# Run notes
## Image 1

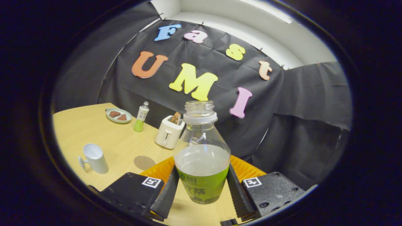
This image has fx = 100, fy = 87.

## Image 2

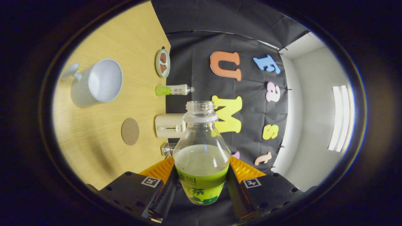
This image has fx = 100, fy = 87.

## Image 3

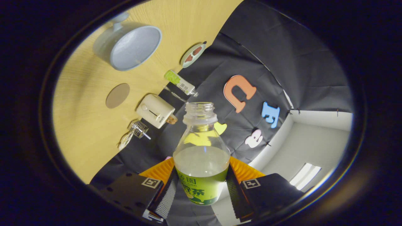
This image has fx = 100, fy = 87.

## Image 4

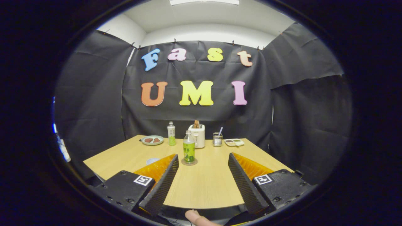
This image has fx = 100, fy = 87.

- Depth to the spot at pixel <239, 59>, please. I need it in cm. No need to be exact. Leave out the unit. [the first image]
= 80
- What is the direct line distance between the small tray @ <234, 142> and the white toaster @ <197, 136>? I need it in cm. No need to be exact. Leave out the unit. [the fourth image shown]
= 32
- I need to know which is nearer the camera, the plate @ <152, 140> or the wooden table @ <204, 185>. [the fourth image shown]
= wooden table
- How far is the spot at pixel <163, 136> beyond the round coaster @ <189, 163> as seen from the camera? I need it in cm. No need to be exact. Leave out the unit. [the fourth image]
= 49
